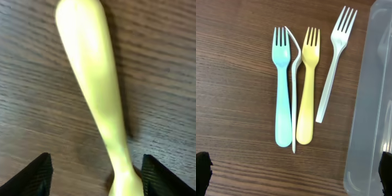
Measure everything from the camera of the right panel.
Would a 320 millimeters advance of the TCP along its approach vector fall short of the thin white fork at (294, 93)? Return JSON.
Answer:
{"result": false}
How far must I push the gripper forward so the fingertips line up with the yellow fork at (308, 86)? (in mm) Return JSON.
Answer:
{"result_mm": 153}
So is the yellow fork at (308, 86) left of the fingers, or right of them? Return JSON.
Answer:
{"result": "right"}
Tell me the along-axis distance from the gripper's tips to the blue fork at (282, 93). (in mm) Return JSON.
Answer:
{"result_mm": 142}
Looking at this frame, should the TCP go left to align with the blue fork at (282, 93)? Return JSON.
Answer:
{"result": true}
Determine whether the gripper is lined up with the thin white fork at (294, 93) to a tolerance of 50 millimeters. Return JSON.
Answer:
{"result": true}
